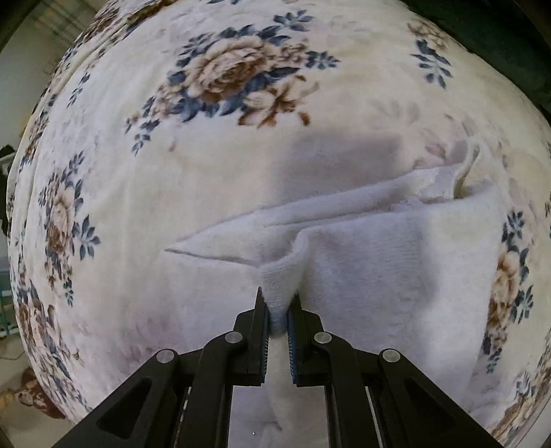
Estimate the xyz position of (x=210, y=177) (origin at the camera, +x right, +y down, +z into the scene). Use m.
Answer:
(-0.055, -0.041, 0.184)

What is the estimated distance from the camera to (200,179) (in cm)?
18.6

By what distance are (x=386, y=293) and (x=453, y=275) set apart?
63 mm

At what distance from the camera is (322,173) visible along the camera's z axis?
0.172m

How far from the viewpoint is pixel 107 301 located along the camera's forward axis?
179 millimetres

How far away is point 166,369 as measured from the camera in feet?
0.179

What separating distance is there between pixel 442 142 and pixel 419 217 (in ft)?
0.291

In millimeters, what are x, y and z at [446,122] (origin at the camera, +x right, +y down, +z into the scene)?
(167, -103, 155)

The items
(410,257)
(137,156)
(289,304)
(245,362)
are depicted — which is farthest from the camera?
(137,156)

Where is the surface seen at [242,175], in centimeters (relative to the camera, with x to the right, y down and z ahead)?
(-2.7, -4.0, 17.9)

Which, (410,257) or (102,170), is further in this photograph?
(102,170)

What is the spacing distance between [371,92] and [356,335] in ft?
0.700

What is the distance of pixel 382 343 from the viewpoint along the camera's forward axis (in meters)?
0.145

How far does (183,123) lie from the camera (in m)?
0.200

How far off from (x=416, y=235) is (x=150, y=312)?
9.29 inches

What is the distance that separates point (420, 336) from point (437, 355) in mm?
37

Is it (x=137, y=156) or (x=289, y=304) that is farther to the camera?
(x=137, y=156)

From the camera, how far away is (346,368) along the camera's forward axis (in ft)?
0.192

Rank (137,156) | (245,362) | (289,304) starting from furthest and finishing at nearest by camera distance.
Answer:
(137,156) → (289,304) → (245,362)

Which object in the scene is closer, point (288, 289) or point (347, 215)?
point (288, 289)

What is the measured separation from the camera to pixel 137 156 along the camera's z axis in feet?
0.656

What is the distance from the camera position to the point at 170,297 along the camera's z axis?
0.573ft

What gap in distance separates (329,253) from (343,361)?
96mm
